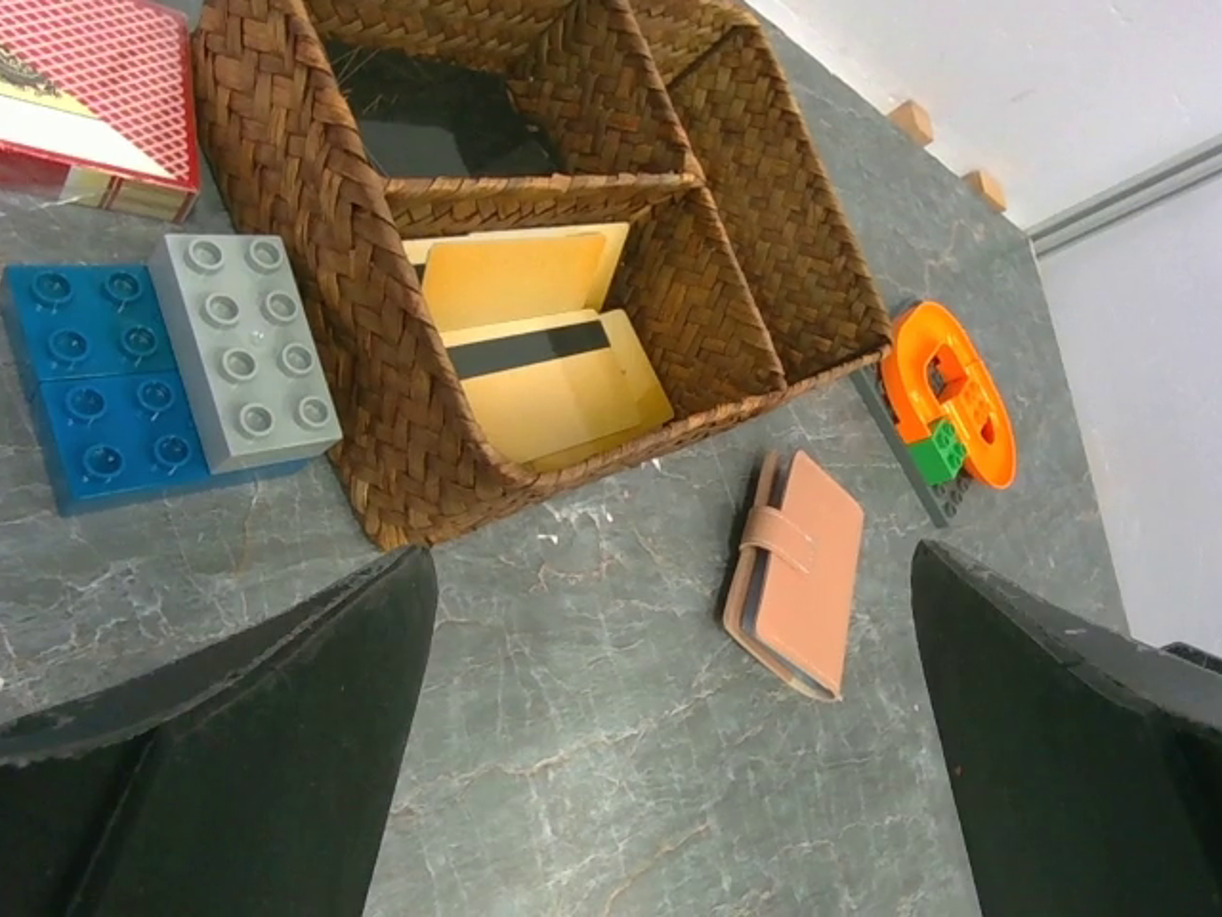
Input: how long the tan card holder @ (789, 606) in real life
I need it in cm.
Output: 10.9 centimetres
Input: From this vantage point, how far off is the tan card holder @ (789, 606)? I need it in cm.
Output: 38.1 centimetres
